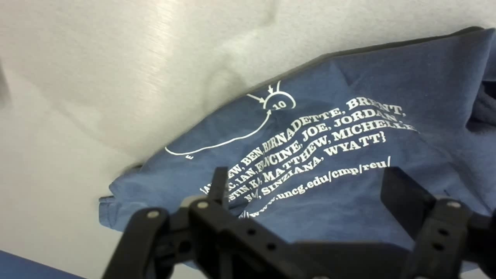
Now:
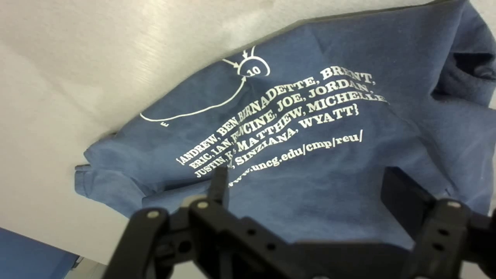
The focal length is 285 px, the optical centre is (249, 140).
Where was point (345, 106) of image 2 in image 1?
[371, 134]
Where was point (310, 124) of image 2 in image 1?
[335, 151]
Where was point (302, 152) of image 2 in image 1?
[328, 179]
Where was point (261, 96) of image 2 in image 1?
[286, 128]
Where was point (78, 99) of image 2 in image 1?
[104, 135]
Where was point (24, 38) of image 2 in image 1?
[53, 81]
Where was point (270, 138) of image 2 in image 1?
[296, 168]
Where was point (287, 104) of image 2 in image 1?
[312, 133]
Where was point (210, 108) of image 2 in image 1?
[234, 139]
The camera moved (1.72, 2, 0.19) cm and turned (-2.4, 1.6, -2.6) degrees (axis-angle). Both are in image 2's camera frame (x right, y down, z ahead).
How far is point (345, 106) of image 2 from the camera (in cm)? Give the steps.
In image 1: (371, 134)
Lens distortion: small
With the camera's turn undone = (371, 134) rotated by (2.4, -1.6, 2.6) degrees = (362, 127)
Disparity in y = 127 - 106 = 21 px
Pixels from centre = 127 - 140 = -13 px
Depth = (focal length · move down - pixels from centre · move ahead) / disparity = (285 · 2 - (-13) · 0.19) / 21 = (570 - (-2.47)) / 21 = 572.47 / 21 = 27.3 cm
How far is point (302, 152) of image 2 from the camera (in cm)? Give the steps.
In image 1: (328, 179)
Lens distortion: small
With the camera's turn undone = (328, 179) rotated by (2.4, -1.6, 2.6) degrees = (318, 170)
Disparity in y = 170 - 152 = 18 px
Pixels from centre = 170 - 140 = 30 px
Depth = (focal length · move down - pixels from centre · move ahead) / disparity = (285 · 2 - 30 · 0.19) / 18 = (570 - 5.7) / 18 = 564.3 / 18 = 31.3 cm
